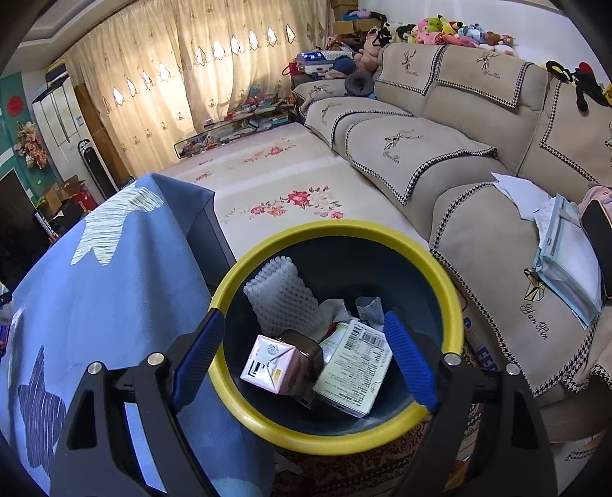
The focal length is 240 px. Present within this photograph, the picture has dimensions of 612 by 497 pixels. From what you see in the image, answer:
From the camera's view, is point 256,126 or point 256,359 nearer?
point 256,359

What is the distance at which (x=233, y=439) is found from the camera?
13.7cm

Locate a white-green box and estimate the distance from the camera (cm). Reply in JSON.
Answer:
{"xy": [356, 367], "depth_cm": 25.8}

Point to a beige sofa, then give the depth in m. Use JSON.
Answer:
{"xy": [421, 153], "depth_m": 0.738}

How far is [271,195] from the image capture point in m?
1.222

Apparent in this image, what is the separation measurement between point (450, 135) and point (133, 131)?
2940 mm

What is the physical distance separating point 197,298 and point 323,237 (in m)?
0.166

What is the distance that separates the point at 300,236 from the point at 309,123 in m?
1.696

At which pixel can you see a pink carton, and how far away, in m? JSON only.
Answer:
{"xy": [268, 363], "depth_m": 0.191}

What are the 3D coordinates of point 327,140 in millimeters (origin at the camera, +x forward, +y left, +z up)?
(1418, -154, 716)

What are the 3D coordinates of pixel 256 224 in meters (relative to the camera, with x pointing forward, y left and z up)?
(1.070, 0.220, 0.119)

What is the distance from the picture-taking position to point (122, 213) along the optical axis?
0.282 metres

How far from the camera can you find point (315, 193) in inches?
45.70

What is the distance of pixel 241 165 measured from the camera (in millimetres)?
1579

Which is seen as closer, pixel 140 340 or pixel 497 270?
pixel 140 340

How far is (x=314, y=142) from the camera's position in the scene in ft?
5.357

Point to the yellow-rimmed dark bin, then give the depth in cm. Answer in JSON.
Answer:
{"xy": [344, 229], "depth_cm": 26.1}

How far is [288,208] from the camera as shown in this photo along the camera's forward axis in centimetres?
110.9

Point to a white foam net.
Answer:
(279, 298)

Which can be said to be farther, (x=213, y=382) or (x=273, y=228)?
(x=273, y=228)

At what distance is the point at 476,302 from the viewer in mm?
533

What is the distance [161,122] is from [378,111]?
7.519 ft
